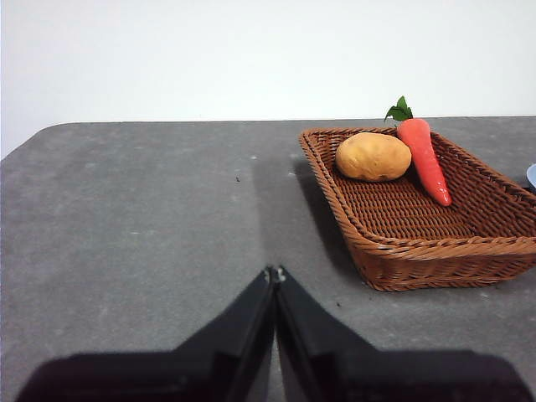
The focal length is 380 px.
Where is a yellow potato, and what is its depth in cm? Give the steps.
Pixel: (371, 157)
Opposite edges: (337, 152), (410, 162)
Size in pixels = sqrt((410 - 337)^2 + (162 - 152)^2) = 74 px
Actual size: about 9.0 cm
Depth = focal length * actual size / size in pixels = 380 * 9.0 / 74 = 46.2 cm
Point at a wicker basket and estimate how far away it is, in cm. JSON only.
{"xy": [408, 242], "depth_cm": 27.8}
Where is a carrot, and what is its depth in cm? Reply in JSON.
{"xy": [414, 130], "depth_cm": 49.7}
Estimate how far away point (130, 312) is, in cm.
29.7
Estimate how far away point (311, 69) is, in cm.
74.4
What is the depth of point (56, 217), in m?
0.417
